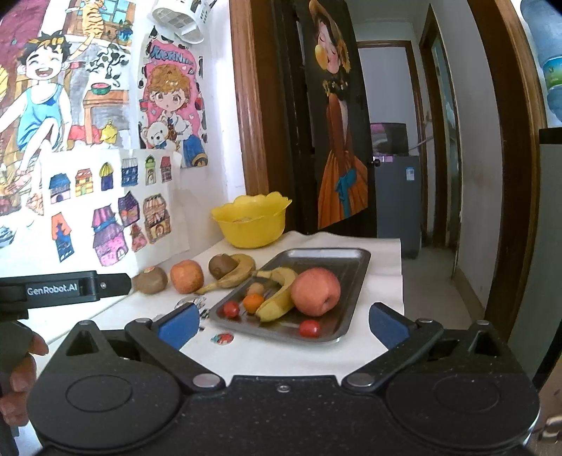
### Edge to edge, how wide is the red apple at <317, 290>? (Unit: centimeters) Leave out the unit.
6.6

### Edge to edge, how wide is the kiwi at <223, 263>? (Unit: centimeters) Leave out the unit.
5.2

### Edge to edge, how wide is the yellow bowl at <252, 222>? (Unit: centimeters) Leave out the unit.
16.6

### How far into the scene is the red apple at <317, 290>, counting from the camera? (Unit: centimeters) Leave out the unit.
33.5

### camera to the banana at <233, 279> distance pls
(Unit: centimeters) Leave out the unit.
46.3

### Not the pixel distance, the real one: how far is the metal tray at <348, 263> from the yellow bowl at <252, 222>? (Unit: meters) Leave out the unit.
0.242

